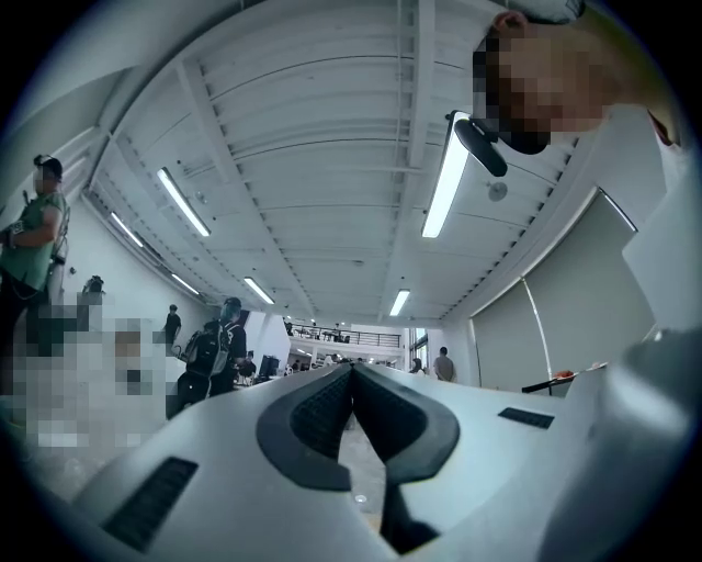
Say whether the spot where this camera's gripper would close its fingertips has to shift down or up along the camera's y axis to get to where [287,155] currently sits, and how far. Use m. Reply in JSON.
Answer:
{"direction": "up", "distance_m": 1.357}

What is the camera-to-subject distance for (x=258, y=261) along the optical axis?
3077 millimetres

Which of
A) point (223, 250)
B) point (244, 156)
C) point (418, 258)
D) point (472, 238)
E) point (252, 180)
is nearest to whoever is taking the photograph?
point (244, 156)

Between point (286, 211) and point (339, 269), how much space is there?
138.1 centimetres

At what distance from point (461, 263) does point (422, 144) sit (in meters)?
2.034

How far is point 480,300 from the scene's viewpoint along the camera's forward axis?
284.7cm

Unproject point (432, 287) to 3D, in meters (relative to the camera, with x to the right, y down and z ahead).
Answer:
(1.666, 0.072, 3.133)

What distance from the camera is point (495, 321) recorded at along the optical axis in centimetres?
261.2

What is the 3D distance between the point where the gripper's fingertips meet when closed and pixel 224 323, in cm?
170.0

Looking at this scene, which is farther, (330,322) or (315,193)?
(330,322)

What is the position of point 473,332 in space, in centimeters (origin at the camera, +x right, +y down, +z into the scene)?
(286.3, 112.8, 325.5)

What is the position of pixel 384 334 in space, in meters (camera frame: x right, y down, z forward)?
(0.991, 1.454, 4.579)

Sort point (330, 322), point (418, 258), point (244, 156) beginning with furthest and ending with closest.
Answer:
point (330, 322) > point (418, 258) > point (244, 156)

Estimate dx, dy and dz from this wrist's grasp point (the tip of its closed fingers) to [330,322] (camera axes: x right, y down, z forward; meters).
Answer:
(-0.494, 0.935, 4.040)

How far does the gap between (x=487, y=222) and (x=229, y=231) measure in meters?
3.848

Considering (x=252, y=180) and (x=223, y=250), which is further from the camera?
(x=223, y=250)

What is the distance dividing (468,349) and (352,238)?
3.459m

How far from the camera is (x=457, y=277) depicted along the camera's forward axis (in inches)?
108.53

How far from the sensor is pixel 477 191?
1410 mm

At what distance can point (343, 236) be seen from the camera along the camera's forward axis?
2.291 meters

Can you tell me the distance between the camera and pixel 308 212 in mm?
1991

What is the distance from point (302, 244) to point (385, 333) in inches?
135.28

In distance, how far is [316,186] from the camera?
1.672 meters

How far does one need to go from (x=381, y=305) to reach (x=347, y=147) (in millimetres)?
3306

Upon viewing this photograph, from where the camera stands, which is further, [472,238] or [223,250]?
[223,250]

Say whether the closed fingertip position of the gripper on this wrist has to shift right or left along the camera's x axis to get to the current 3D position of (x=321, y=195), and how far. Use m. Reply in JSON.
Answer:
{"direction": "left", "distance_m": 0.329}

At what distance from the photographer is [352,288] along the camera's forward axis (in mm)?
3530
